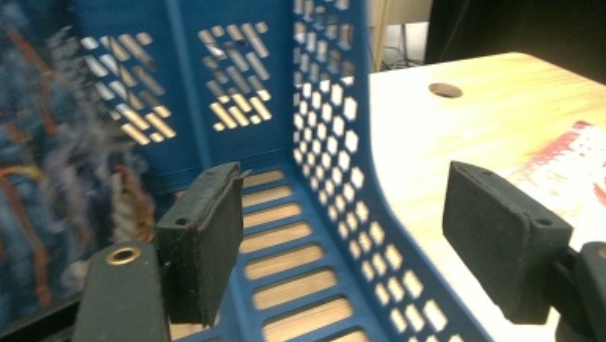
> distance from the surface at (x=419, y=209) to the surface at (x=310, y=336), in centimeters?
Somewhere around 14.9 cm.
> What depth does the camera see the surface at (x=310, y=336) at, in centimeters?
The depth is 20.7 cm.
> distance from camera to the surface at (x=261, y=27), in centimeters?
It's about 24.9 cm away.
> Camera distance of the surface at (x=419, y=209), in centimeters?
29.7 cm, roughly.
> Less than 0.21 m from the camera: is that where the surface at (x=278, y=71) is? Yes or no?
No.
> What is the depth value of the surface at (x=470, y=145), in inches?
Somewhere near 14.8 in.
